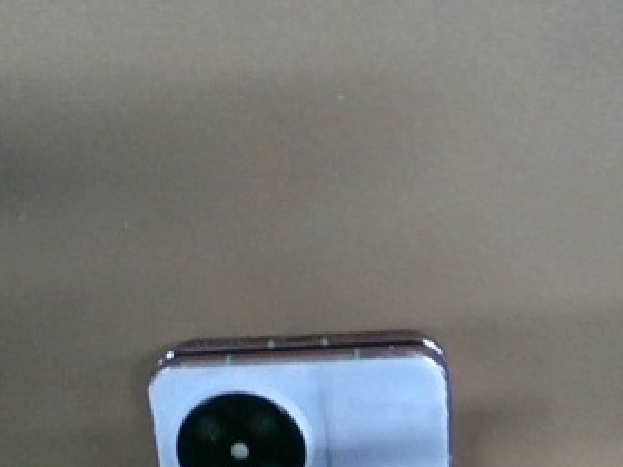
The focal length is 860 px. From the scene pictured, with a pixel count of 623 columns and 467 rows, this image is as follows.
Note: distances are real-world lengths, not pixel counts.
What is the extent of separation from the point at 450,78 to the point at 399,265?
0.05 meters

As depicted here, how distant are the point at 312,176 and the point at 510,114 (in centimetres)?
4.9

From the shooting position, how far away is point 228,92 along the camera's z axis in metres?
0.20

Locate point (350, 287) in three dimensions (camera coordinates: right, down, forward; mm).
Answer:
(10, 14, 213)

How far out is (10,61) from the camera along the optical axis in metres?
0.21

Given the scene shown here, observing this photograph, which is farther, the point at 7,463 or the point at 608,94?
the point at 7,463

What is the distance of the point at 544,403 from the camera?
216 mm

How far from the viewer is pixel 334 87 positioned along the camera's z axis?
201 millimetres

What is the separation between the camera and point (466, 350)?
8.45 inches

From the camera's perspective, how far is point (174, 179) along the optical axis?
210 mm

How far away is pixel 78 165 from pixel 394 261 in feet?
0.26

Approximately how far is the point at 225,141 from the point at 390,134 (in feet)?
0.13

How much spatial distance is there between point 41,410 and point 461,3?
0.15m

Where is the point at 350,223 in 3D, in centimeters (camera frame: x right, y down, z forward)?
(1.0, -0.2, 20.9)

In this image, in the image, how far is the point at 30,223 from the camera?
0.22 meters

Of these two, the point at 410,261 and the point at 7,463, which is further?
the point at 7,463

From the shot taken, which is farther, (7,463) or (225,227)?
(7,463)

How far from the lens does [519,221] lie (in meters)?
0.20

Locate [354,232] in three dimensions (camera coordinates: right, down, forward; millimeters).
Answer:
(11, 0, 210)

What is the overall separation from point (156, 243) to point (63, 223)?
23mm

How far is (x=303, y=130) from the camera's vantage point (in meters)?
0.20
